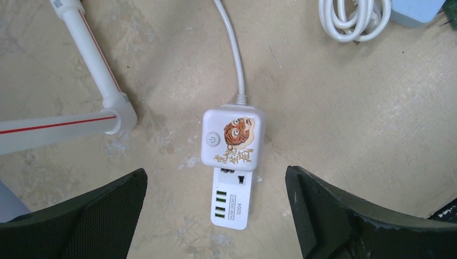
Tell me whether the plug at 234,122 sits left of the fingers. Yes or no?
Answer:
No
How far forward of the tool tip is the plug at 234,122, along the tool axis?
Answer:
Still 68 mm.
